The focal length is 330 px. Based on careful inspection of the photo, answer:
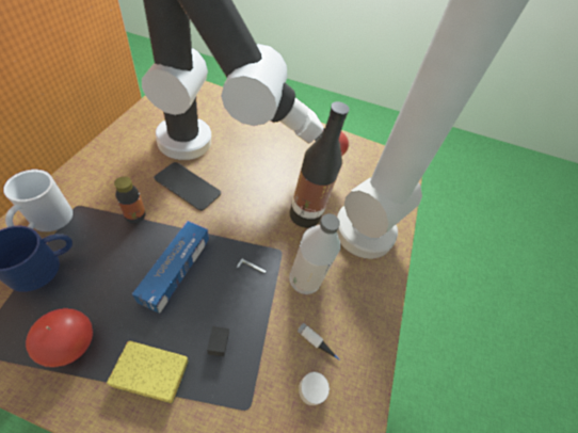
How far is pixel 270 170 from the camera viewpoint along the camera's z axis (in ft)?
2.747

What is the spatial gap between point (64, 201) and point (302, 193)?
471 millimetres

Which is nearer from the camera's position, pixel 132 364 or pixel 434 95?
pixel 434 95

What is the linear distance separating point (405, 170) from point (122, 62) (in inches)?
37.83

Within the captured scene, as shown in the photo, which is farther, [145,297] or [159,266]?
[159,266]

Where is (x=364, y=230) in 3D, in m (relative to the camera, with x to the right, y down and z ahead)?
(0.155, 0.029, 0.668)

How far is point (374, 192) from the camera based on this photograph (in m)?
0.608

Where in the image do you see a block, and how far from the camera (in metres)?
(218, 341), 0.547 metres

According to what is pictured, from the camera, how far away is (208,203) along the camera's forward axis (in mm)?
738

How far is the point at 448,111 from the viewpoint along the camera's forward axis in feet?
1.495

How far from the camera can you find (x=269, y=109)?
1.910 feet

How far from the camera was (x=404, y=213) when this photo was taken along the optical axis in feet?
2.100

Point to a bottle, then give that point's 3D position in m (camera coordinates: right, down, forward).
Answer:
(129, 199), at (-0.307, -0.032, 0.630)

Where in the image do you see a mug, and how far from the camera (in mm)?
[39, 208], 595 mm

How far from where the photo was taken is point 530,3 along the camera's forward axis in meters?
1.968

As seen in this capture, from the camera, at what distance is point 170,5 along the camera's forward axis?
0.555 m

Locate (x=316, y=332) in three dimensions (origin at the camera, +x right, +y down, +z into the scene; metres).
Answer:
(0.052, 0.217, 0.614)

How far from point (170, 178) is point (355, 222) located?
0.436 metres

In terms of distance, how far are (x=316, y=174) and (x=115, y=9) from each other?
2.678 feet
